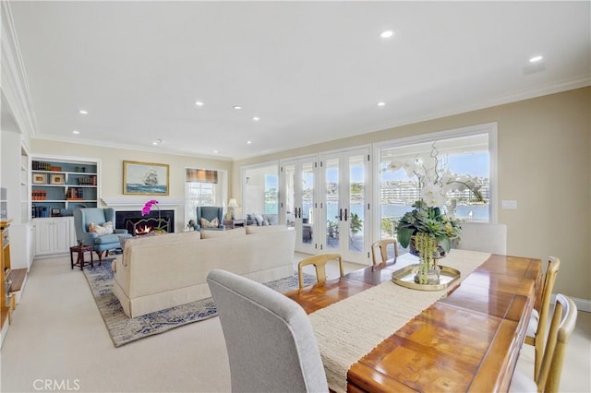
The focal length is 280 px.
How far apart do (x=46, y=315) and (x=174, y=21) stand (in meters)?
3.12

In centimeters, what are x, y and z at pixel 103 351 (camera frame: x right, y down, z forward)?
(-152, 123, 220)

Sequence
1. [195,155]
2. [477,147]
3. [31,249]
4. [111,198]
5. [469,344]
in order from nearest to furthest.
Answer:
1. [469,344]
2. [477,147]
3. [31,249]
4. [111,198]
5. [195,155]

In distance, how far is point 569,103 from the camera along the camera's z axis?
3.13 metres

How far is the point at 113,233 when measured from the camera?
5.26 m

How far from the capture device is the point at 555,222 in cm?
321

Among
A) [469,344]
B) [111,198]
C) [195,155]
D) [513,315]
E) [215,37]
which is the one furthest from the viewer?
[195,155]

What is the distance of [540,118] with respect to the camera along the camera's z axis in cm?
332

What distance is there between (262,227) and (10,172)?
3.61 m

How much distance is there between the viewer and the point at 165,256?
2.90 meters

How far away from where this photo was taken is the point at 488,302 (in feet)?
4.32

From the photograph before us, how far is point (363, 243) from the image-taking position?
17.0ft

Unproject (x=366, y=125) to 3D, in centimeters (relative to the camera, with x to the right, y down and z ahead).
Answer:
(124, -125, 487)

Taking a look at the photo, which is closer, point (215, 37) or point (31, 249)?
point (215, 37)

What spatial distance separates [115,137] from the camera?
582 centimetres

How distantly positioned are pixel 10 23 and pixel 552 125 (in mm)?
5259

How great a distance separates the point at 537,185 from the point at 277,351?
13.0ft

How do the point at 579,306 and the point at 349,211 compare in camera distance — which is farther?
the point at 349,211

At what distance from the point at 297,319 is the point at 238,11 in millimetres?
2097

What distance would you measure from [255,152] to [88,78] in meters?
4.58

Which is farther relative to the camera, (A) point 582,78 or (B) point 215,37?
(A) point 582,78

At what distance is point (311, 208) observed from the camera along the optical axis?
6.15 meters

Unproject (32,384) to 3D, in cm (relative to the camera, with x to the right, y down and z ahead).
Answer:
(-175, 125, 185)
